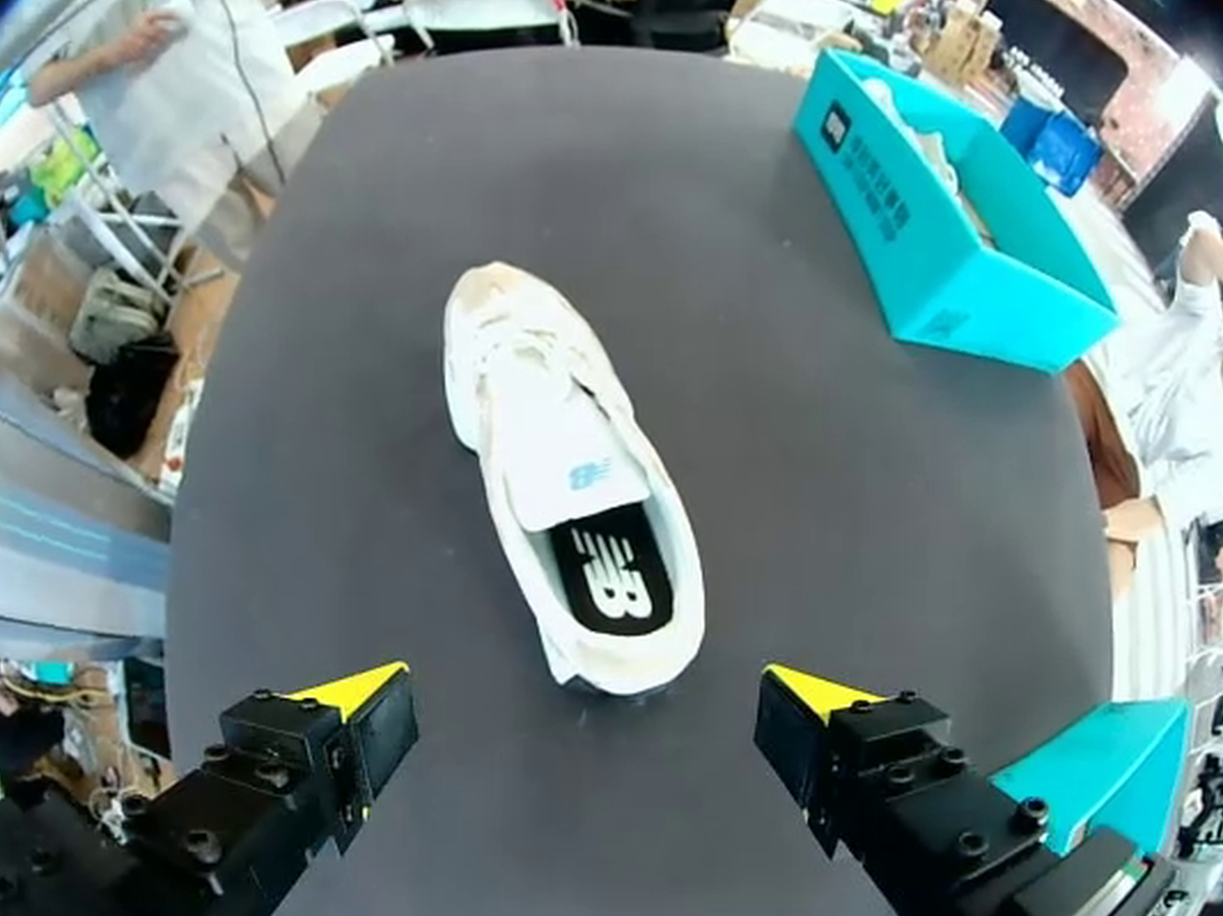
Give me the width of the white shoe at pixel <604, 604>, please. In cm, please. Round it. about 8 centimeters
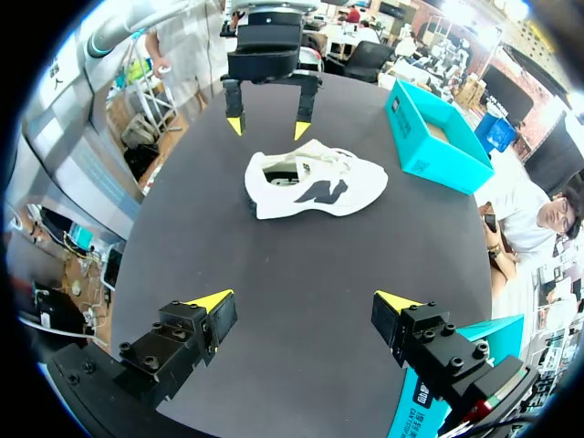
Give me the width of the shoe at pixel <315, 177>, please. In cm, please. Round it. about 13 centimeters
